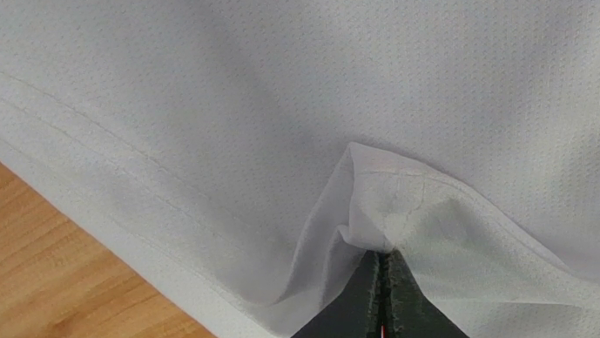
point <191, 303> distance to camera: 6.6 in
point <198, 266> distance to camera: 6.1 in
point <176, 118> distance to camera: 5.4 in
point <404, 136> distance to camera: 5.1 in
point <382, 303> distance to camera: 4.1 in
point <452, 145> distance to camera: 5.0 in
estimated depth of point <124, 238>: 6.1 in
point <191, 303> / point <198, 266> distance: 0.7 in
